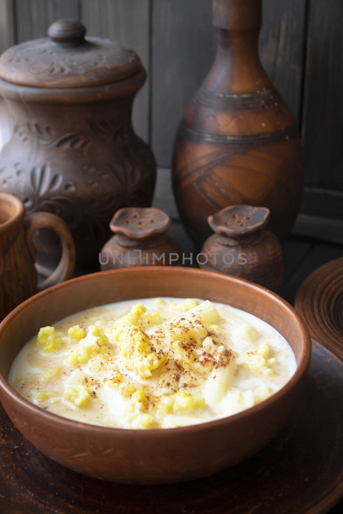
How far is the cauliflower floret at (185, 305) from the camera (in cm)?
72.5
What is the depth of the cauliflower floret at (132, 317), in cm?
70.8
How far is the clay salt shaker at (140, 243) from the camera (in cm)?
80.7
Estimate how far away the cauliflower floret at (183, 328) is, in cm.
68.3
